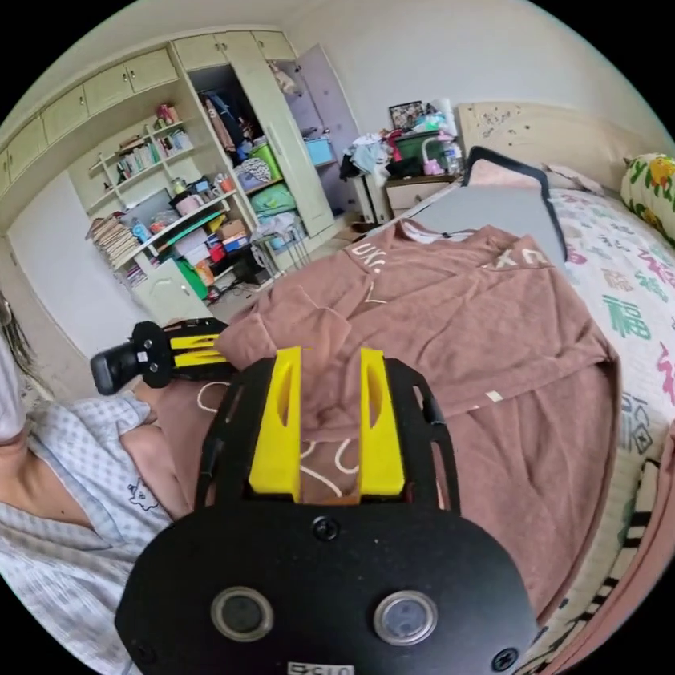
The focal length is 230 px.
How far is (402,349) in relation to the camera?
0.872 ft

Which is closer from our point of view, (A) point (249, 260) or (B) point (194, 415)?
(B) point (194, 415)

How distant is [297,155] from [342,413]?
8.819 feet

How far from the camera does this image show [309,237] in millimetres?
2428

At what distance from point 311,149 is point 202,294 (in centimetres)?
205.7

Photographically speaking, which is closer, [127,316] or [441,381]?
[441,381]

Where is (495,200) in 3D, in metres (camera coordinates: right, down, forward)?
(0.674, -0.594, 0.740)

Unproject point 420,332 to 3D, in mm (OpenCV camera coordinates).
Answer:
(106, -7, 280)

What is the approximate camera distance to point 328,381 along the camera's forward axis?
0.262 meters

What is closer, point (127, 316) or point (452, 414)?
point (452, 414)

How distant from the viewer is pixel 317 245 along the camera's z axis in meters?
2.522

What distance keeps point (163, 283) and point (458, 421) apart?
87.62 inches

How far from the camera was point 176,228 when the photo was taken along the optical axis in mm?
1607

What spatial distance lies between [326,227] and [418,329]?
102.73 inches

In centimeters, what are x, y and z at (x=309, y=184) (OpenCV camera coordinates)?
(-28.4, -168.6, 218.9)

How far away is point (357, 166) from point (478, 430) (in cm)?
216.6

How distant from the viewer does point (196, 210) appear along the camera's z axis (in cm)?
157.0

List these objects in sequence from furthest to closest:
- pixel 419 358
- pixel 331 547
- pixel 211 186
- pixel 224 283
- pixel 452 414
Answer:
pixel 224 283, pixel 211 186, pixel 419 358, pixel 452 414, pixel 331 547

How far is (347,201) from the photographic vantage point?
2696 millimetres

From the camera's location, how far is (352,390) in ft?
0.792

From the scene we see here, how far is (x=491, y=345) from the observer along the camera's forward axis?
0.751ft

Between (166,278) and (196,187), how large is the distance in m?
0.961

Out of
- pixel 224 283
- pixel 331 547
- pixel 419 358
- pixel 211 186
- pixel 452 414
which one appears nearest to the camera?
pixel 331 547
